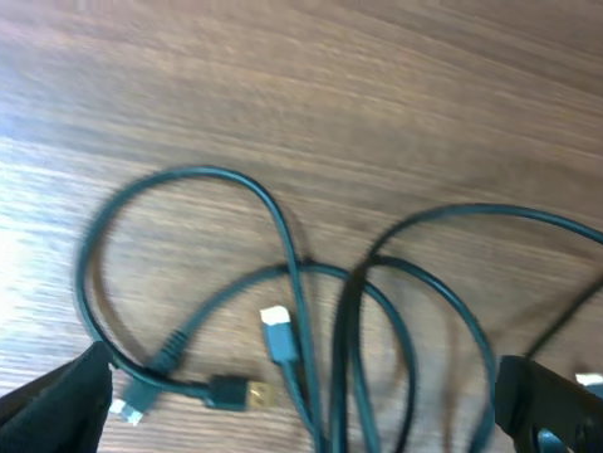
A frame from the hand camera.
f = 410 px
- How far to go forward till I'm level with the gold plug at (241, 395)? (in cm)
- That'd be 6.9 cm.
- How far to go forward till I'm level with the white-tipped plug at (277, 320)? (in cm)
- That'd be 9.5 cm.
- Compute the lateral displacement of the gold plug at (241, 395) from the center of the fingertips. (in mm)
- Probably 32 mm to the left.
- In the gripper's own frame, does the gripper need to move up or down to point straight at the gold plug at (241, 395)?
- In the end effector's frame, pointing straight at the gold plug at (241, 395) requires the gripper to move down.
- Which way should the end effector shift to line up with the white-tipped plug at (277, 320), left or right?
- Should be left.
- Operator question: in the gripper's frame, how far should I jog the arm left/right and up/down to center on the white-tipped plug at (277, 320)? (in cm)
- Go 1.7 cm to the left and 5.7 cm down.
